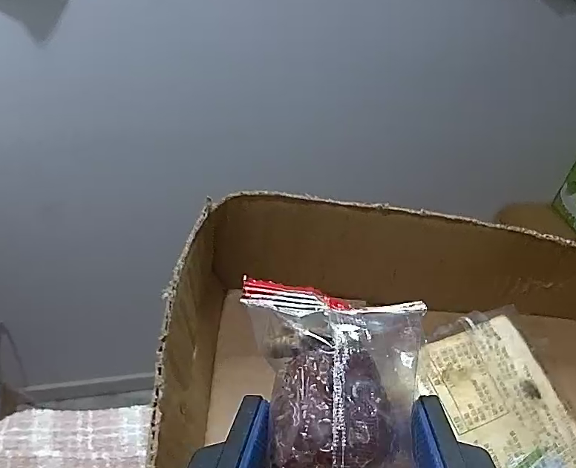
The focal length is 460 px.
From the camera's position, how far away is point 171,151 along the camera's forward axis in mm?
556

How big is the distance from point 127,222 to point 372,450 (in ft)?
1.89

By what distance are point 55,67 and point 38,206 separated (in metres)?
0.20

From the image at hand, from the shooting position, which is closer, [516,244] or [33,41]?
[516,244]

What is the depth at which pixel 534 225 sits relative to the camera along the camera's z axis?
2.555ft

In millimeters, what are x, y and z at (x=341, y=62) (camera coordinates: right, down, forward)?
(61, -212, 530)

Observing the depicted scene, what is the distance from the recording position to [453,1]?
500mm

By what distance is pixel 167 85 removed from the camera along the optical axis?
1.634ft

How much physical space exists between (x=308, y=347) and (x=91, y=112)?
481 millimetres

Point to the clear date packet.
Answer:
(335, 391)

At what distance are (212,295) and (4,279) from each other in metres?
0.56

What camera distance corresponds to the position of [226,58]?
49.5 cm

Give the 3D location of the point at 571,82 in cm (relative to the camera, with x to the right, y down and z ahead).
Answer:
(45.2, -26.5, 62.0)

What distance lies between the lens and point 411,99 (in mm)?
588

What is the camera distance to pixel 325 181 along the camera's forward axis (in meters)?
0.65

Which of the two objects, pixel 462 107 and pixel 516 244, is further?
pixel 462 107

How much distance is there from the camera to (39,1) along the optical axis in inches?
15.24

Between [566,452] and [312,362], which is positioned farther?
[566,452]
